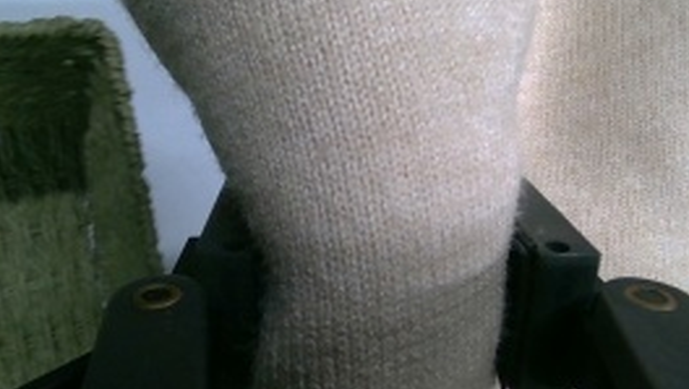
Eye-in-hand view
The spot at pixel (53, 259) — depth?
It's 0.284 meters away.

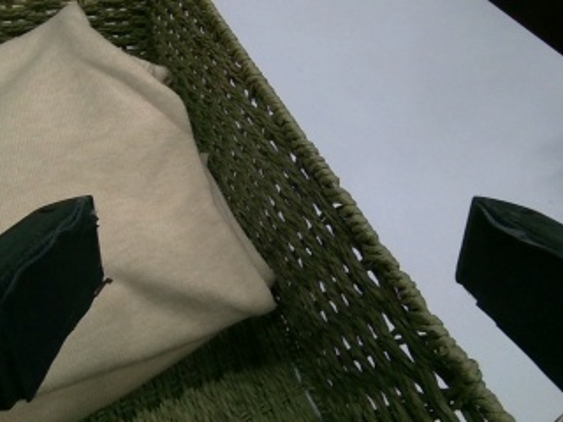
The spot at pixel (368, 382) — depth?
It's 0.170 meters away.

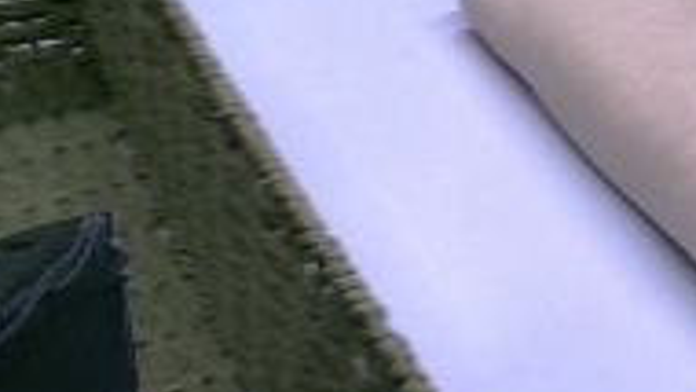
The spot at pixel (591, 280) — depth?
It's 0.325 meters away.

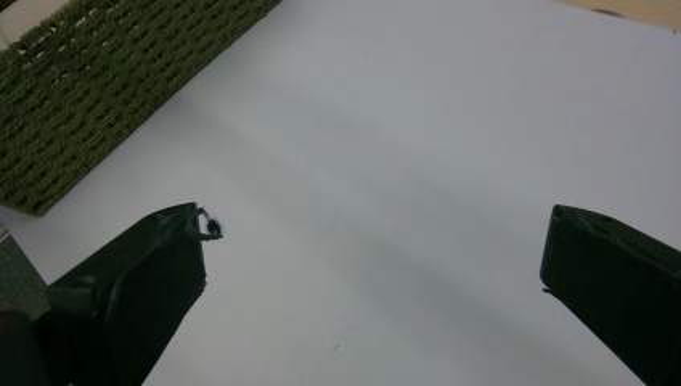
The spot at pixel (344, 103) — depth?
It's 0.334 meters away.

